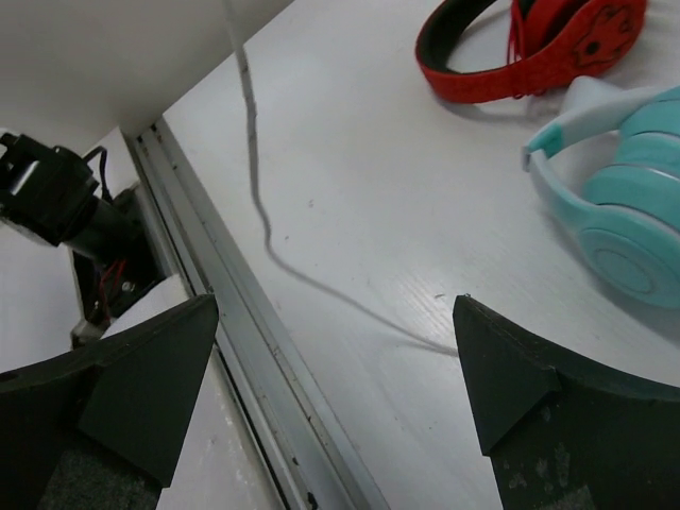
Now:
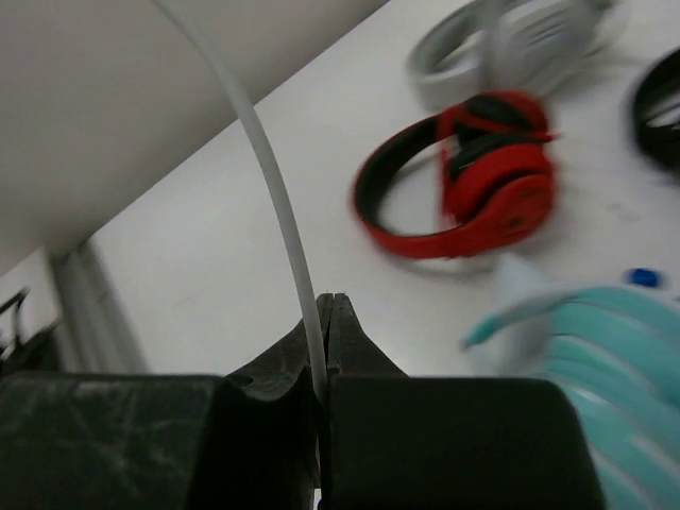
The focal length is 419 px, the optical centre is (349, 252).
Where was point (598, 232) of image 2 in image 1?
out of view
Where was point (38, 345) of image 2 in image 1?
[123, 203]
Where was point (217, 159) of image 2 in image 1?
[278, 37]
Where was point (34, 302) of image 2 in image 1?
[115, 167]
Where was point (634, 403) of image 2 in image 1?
out of view
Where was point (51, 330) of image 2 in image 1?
[133, 191]
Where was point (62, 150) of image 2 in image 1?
[131, 27]
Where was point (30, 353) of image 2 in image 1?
[117, 207]
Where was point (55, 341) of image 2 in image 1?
[138, 200]
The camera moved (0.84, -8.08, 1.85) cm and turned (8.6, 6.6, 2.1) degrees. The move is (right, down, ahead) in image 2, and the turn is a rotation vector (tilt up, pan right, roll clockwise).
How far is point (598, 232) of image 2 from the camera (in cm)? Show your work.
In image 1: out of view, so can't triangulate
Depth: about 32.8 cm
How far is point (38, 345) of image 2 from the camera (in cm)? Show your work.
In image 1: (123, 203)
Lens distortion: small
With the camera's turn undone = (123, 203) rotated by (-8.6, -6.6, -2.1) degrees = (57, 275)
Shift in y = 275 - 345 = -70 px
Pixels from centre = 275 - 252 = 23 px
Depth = (focal length * move down - pixels from centre * move ahead) / shift = (419 * (-8.08) - 23 * 1.85) / (-70) = (-3385.52 - 42.55) / (-70) = -3428.07 / (-70) = 49.0 cm
